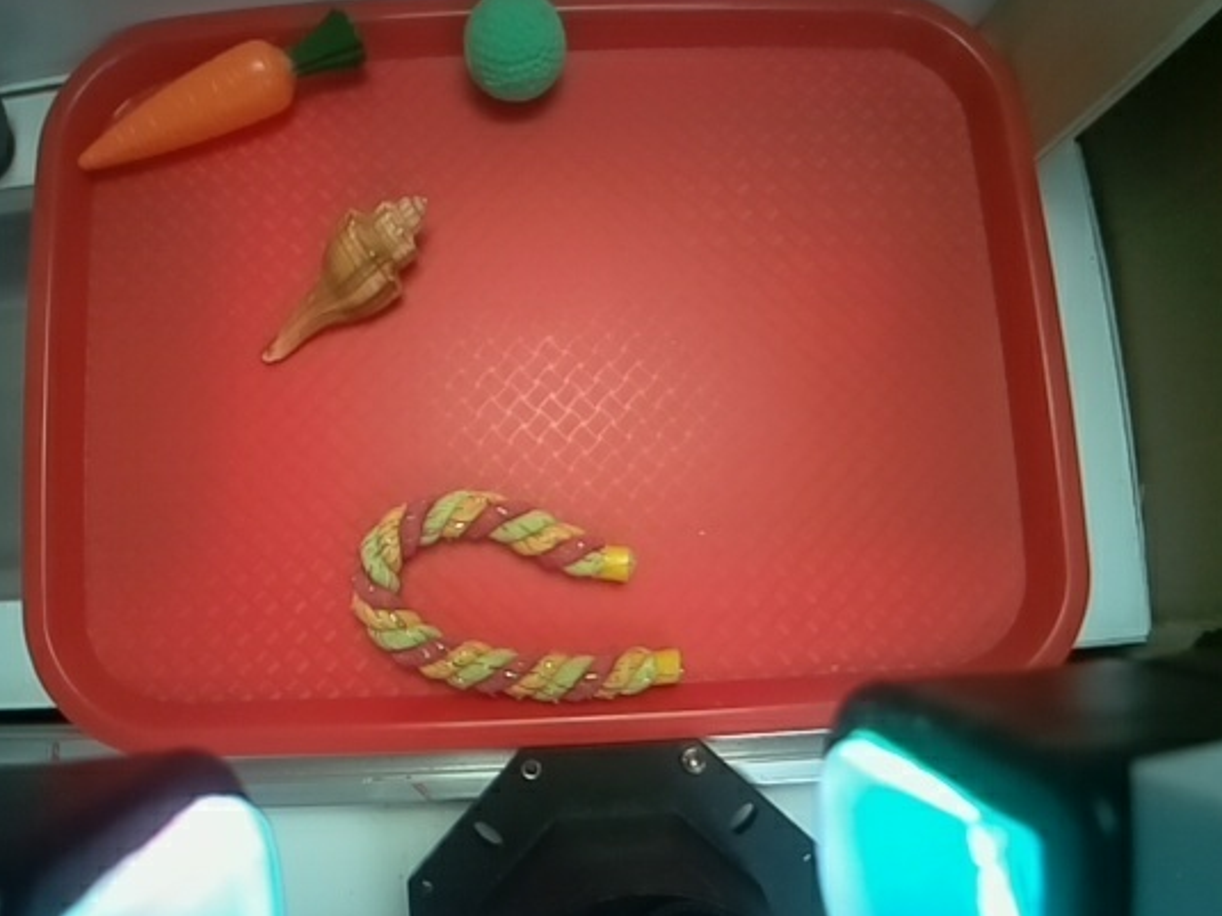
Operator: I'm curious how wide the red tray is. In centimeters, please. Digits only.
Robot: 24.9
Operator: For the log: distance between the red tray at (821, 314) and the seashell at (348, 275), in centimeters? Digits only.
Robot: 18.0
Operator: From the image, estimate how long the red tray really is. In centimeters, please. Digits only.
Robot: 39.6
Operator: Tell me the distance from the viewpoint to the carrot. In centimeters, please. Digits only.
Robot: 27.9
